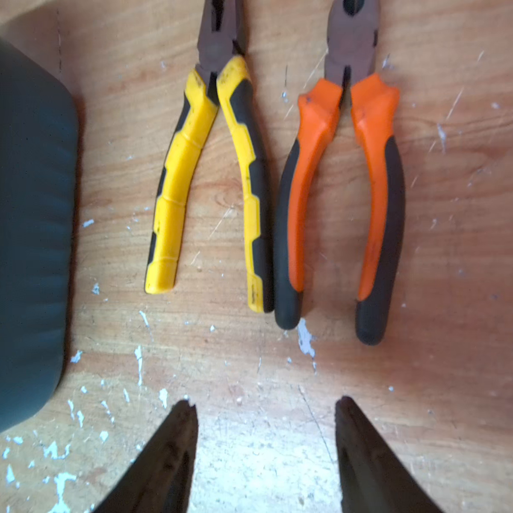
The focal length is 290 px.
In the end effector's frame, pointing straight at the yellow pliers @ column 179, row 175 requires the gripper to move up.
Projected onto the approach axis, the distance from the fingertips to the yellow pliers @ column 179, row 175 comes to 99 mm.
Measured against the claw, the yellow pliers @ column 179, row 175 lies left.
